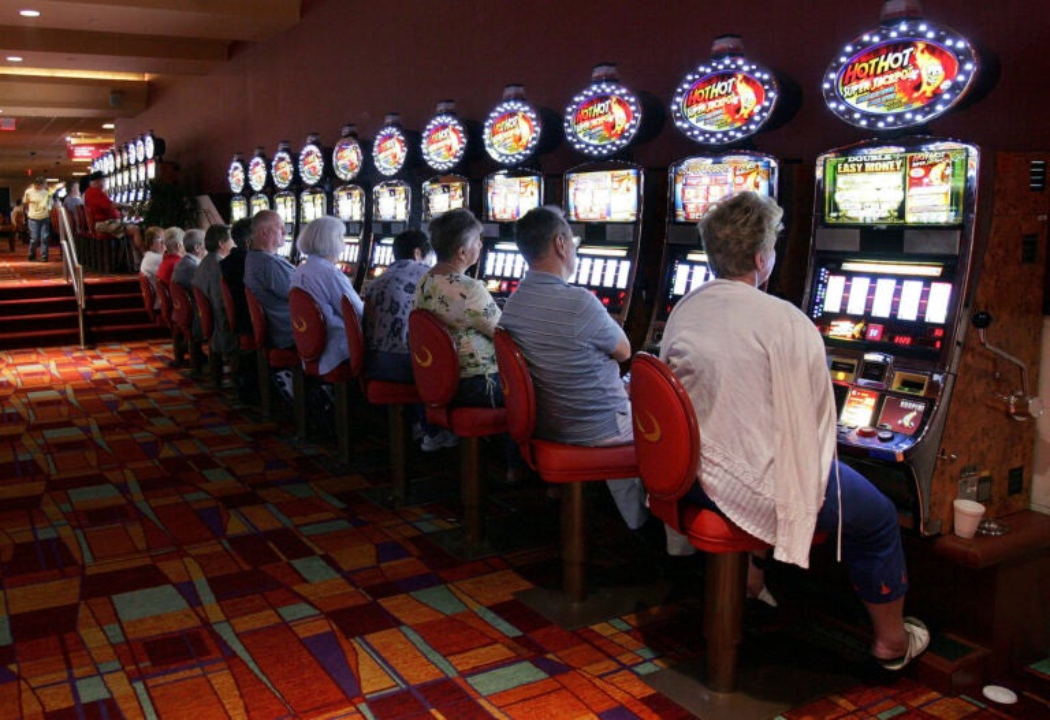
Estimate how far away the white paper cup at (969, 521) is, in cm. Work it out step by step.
Endpoints: (969, 499), (969, 538)
Actual size: about 11.5 cm
Size in pixels = 538 - 499 = 39 px
Focal length: about 940 px
Depth = focal length * actual size / size in pixels = 940 * 11.5 / 39 = 277.2 cm
